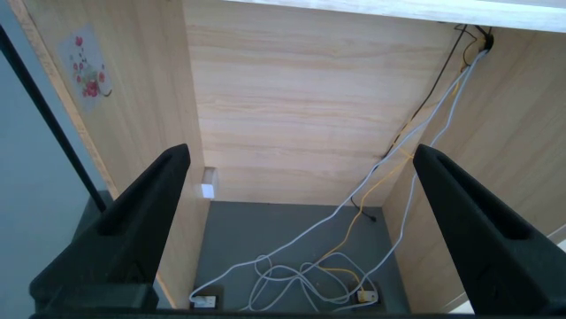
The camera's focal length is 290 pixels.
[INFO] camera depth of the spot at pixel column 530, row 268: 7.5 centimetres
[INFO] the spot at pixel column 462, row 300 z distance from camera: 80.1 centimetres
[INFO] the spot at pixel column 159, row 147 distance from viewpoint: 56.8 centimetres
[INFO] the spot at pixel column 212, row 31/the spot at pixel column 548, row 154 farther from lens: the spot at pixel column 212, row 31
[INFO] the spot at pixel column 167, row 34 depth estimate: 58.1 centimetres
[INFO] the spot at pixel column 525, row 201 distance to camera: 62.8 centimetres
